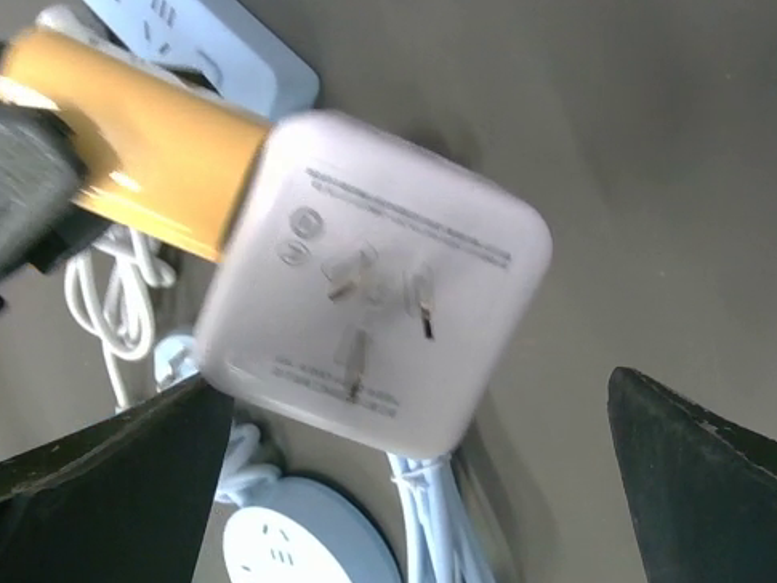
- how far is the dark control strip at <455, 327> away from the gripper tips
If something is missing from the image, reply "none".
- none
- Locate a blue power strip with one point. If something is missing from the image, reply "none".
- <180, 0>
- By how much should the gripper move forward to bring its tips level with the round blue outlet? If something is missing from the image, reply "none".
- 0.4 inches
- Could you work out how far sideways the hand must move to line up with the socket at <372, 281>? If something is missing from the image, reply "none".
- left by 0.3 inches
